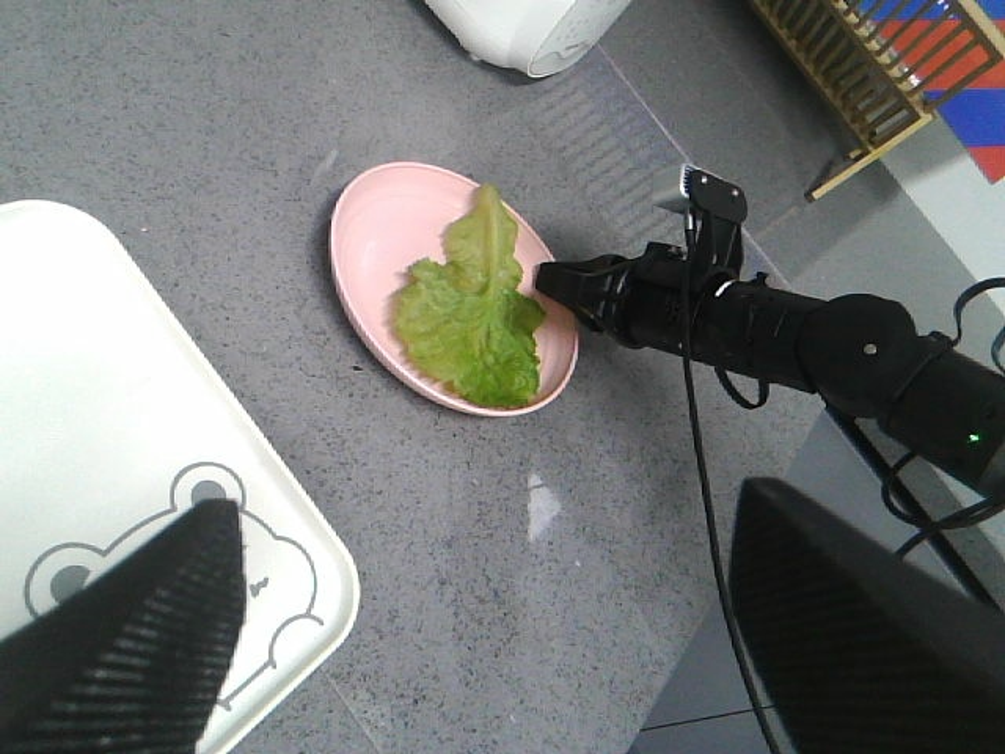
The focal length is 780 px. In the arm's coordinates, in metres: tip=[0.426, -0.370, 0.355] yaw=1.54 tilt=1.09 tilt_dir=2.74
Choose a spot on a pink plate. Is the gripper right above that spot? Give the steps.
Pink plate: at (393, 215)
Going straight down, the gripper lands at: (66, 742)
Gap right in the picture ≈ 0.117 m
Gap up in the picture ≈ 0.338 m
Picture right, in the arm's axes = (cos(yaw), sin(yaw)) = (cos(1.54), sin(1.54)) = (0.031, 1.000)
Picture up, in the arm's axes = (-sin(yaw), cos(yaw)) = (-1.000, 0.031)
Move = gap right × picture right + gap up × picture up = 0.117 × (0.031, 1.000) + 0.338 × (-1.000, 0.031) = (-0.334, 0.127) m
New position = tip + move = (0.426, -0.370) + (-0.334, 0.127) = (0.092, -0.243) m
Length of the move = √((-0.334)² + 0.127²) = 0.357 m
Lined up (within 0.02 m)? 0.357 ≥ 0.02, so no
